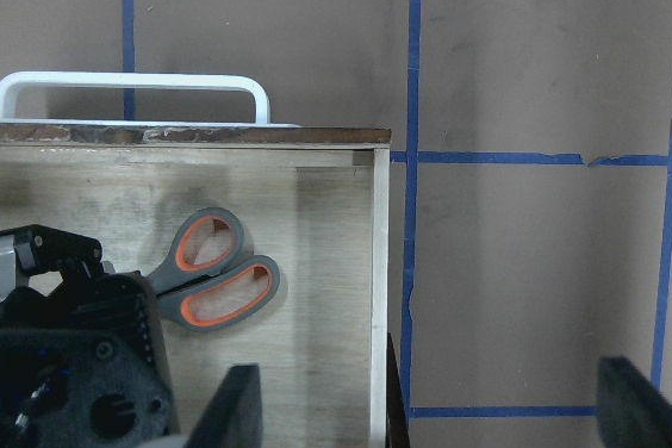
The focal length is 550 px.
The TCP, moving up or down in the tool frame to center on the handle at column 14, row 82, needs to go 9.3cm up.
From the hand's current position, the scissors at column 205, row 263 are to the left.
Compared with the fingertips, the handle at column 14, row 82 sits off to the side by 23.8cm to the left.
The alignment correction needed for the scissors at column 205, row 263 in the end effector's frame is 13.3cm to the left and 2.6cm down.
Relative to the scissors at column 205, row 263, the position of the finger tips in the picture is lower.
